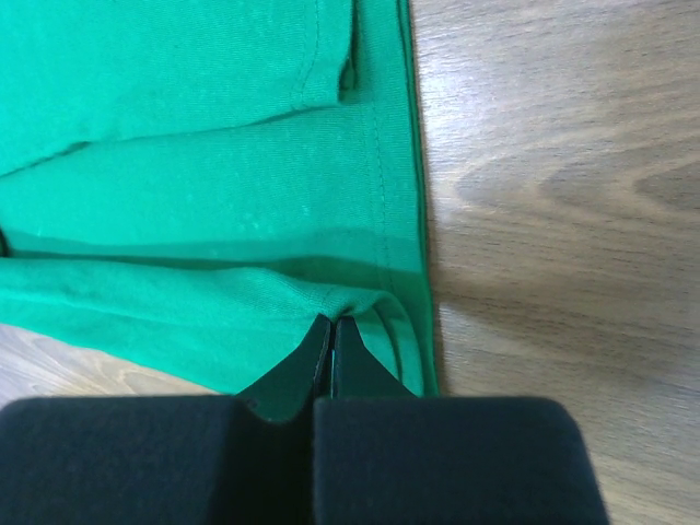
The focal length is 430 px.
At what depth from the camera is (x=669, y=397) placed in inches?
4.98

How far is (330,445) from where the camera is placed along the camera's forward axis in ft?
0.106

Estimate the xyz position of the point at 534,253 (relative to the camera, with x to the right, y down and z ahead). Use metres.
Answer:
(0.057, -0.004, 0.134)

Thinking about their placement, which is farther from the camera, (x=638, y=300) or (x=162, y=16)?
(x=162, y=16)

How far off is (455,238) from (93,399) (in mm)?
127

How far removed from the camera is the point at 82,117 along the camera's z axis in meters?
0.238

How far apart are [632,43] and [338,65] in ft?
0.274

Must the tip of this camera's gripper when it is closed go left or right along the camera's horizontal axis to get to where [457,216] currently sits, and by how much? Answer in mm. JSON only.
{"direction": "right", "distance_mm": 40}

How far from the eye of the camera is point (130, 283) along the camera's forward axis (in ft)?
0.841

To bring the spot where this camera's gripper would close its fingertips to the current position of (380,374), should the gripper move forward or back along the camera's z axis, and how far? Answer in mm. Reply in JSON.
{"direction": "back", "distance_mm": 58}

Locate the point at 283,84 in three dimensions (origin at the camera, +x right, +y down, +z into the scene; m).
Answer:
(-0.025, -0.067, 0.160)

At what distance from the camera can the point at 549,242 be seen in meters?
0.130

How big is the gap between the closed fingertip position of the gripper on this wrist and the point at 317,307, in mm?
17

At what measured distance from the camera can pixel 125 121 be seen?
0.719ft

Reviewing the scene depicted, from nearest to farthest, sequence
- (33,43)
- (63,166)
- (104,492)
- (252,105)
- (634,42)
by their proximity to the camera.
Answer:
(104,492)
(634,42)
(252,105)
(33,43)
(63,166)

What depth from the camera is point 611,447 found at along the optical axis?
0.462ft

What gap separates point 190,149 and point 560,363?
182mm

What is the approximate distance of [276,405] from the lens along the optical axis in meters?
0.074

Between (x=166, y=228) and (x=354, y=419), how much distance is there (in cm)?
23.1

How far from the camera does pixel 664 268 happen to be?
117 mm

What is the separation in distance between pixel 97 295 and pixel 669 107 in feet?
0.991

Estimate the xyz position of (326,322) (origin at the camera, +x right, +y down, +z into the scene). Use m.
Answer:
(-0.008, 0.017, 0.134)

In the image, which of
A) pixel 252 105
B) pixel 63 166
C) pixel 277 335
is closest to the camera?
pixel 252 105

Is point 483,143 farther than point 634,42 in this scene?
Yes

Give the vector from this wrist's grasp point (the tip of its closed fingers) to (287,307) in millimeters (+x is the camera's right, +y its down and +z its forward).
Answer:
(-22, -2, 33)

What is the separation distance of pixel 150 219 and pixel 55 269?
4.66 inches

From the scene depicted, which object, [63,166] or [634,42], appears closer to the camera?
[634,42]
